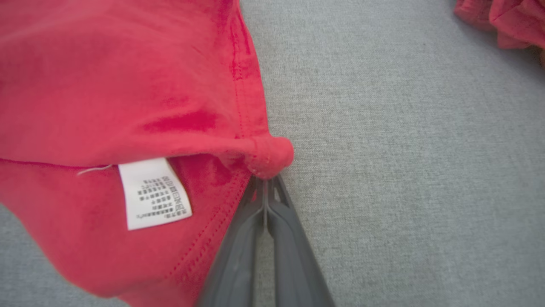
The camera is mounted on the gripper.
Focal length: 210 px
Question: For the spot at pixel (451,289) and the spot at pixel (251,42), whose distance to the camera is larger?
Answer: The spot at pixel (251,42).

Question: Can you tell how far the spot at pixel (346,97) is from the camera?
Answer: 0.132 meters.

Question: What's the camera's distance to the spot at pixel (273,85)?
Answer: 0.133 meters.

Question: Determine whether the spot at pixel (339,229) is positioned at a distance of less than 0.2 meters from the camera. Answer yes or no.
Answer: Yes.

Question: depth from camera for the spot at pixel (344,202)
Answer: 0.109 meters.

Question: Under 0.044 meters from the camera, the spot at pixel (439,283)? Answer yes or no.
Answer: No.

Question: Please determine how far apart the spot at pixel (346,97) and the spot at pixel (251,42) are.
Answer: 0.075 meters.

